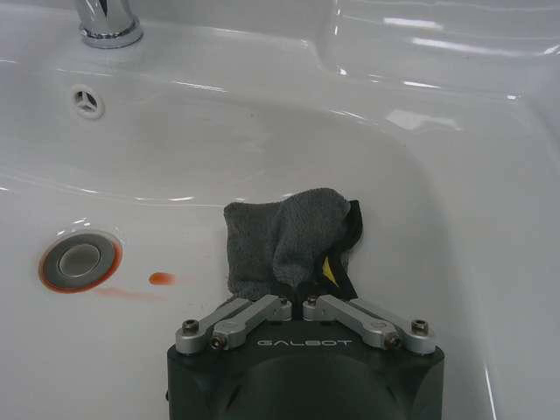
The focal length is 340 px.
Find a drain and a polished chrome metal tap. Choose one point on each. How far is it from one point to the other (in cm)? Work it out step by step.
Drain: pixel (78, 260), depth: about 29.7 cm
Polished chrome metal tap: pixel (107, 18), depth: about 27.1 cm
Gap in the image plane: about 20.2 cm
Depth gap = 29.7 - 27.1 = 2.6 cm
Straight-line distance = sqrt(gap in the image plane^2 + depth gap^2) = sqrt(20.2^2 + 2.6^2) = 20.4 cm
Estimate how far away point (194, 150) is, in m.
0.286
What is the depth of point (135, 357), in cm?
25.2
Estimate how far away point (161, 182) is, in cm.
30.6
